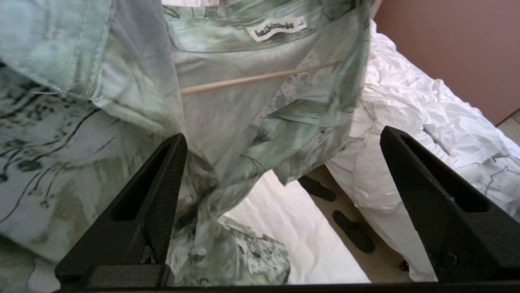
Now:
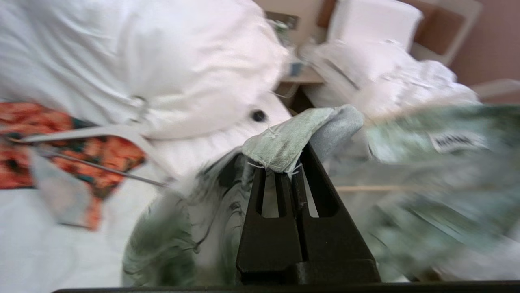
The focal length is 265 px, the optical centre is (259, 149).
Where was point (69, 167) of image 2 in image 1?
out of view
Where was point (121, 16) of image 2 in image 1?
out of view
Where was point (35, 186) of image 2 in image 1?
out of view
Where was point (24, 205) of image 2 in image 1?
out of view
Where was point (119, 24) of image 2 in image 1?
out of view
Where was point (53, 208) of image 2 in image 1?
out of view
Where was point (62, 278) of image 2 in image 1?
out of view
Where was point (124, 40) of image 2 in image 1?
out of view
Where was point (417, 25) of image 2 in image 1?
out of view
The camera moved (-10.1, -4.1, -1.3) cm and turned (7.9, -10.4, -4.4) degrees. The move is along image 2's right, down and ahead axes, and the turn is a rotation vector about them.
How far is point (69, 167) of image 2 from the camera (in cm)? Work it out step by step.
In image 1: out of view, so can't triangulate
Depth ≈ 66.8 cm
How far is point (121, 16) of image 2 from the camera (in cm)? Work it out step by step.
In image 1: out of view, so can't triangulate
Depth ≈ 71.7 cm
